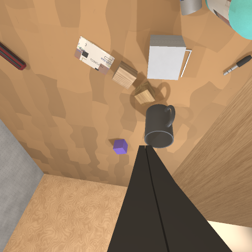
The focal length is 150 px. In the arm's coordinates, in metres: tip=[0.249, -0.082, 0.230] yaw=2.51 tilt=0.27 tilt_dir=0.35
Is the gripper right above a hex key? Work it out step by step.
Hex key: pixel (187, 61)
Spot straight below the gripper: (149, 60)
Error right in the picture ~ 0.085 m
Error up in the picture ~ -0.025 m
Picture right, in the arm's axes = (cos(yaw), sin(yaw)) = (cos(2.51), sin(2.51)) = (-0.807, 0.590)
Picture up, in the arm's axes = (-sin(yaw), cos(yaw)) = (-0.590, -0.807)
Move = error right * picture right + error up * picture up = 0.085 * (-0.807, 0.590) + (-0.025) * (-0.590, -0.807) = (-0.054, 0.070) m
New position = tip + move = (0.249, -0.082) + (-0.054, 0.070) = (0.195, -0.012) m
Length of the move = sqrt((-0.054)**2 + 0.070**2) = 0.088 m
Lined up (within 0.02 m)? 0.088 >= 0.02, so no
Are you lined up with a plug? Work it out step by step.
Plug: pixel (239, 64)
Spot straight below the gripper: (149, 60)
Error right in the picture ~ 0.193 m
Error up in the picture ~ -0.024 m
Picture right, in the arm's axes = (cos(yaw), sin(yaw)) = (cos(2.51), sin(2.51)) = (-0.807, 0.590)
Picture up, in the arm's axes = (-sin(yaw), cos(yaw)) = (-0.590, -0.807)
Move = error right * picture right + error up * picture up = 0.193 * (-0.807, 0.590) + (-0.024) * (-0.590, -0.807) = (-0.142, 0.133) m
New position = tip + move = (0.249, -0.082) + (-0.142, 0.133) = (0.107, 0.051) m
Length of the move = sqrt((-0.142)**2 + 0.133**2) = 0.195 m
Lined up (within 0.02 m)? 0.195 >= 0.02, so no
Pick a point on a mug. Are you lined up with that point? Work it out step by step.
Mug: pixel (159, 123)
Spot straight below the gripper: (149, 60)
Error right in the picture ~ 0.042 m
Error up in the picture ~ -0.155 m
Picture right, in the arm's axes = (cos(yaw), sin(yaw)) = (cos(2.51), sin(2.51)) = (-0.807, 0.590)
Picture up, in the arm's axes = (-sin(yaw), cos(yaw)) = (-0.590, -0.807)
Move = error right * picture right + error up * picture up = 0.042 * (-0.807, 0.590) + (-0.155) * (-0.590, -0.807) = (0.058, 0.150) m
New position = tip + move = (0.249, -0.082) + (0.058, 0.150) = (0.307, 0.068) m
Length of the move = sqrt(0.058**2 + 0.150**2) = 0.161 m
Lined up (within 0.02 m)? 0.161 >= 0.02, so no
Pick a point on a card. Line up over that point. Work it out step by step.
Card: pixel (93, 55)
Spot straight below the gripper: (149, 60)
Error right in the picture ~ -0.132 m
Error up in the picture ~ -0.022 m (measured in the arm's xy plane; from this camera angle, the point appears above the landing spot)
Picture right, in the arm's axes = (cos(yaw), sin(yaw)) = (cos(2.51), sin(2.51)) = (-0.807, 0.590)
Picture up, in the arm's axes = (-sin(yaw), cos(yaw)) = (-0.590, -0.807)
Move = error right * picture right + error up * picture up = -0.132 * (-0.807, 0.590) + (-0.022) * (-0.590, -0.807) = (0.120, -0.060) m
New position = tip + move = (0.249, -0.082) + (0.120, -0.060) = (0.369, -0.142) m
Length of the move = sqrt(0.120**2 + (-0.060)**2) = 0.134 m
Lined up before moving (within 0.02 m)? 0.134 >= 0.02, so no
